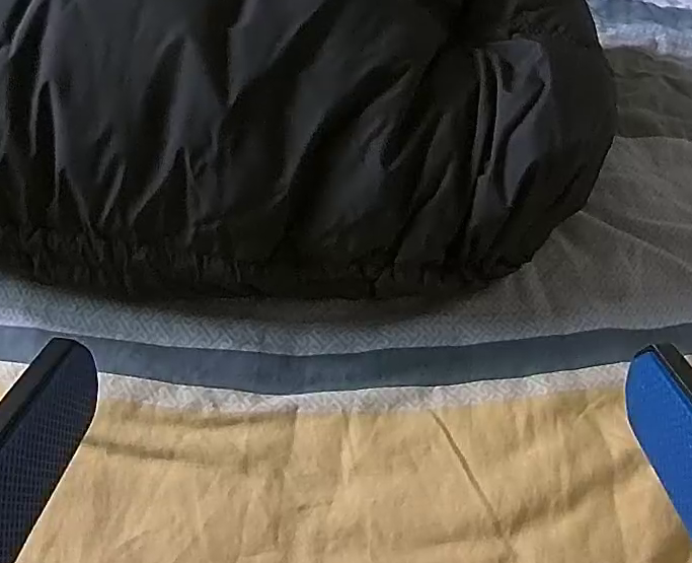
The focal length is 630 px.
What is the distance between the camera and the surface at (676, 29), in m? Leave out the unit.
0.565
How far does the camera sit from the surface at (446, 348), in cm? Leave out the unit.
32.6
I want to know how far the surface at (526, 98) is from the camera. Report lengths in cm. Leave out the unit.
28.5
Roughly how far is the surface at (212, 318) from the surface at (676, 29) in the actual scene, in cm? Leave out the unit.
56.4
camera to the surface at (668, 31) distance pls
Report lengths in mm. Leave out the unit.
556
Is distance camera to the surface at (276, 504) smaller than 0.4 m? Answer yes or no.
yes
